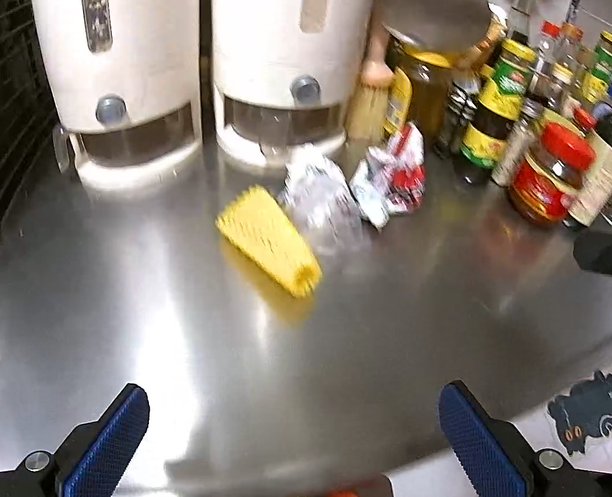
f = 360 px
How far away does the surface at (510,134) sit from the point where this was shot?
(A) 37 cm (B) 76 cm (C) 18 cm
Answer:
A
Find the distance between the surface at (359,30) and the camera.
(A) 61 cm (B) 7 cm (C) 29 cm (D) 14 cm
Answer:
C
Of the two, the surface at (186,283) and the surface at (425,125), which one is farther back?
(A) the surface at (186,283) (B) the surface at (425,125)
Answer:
B
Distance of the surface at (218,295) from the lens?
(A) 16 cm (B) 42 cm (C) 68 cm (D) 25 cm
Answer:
D
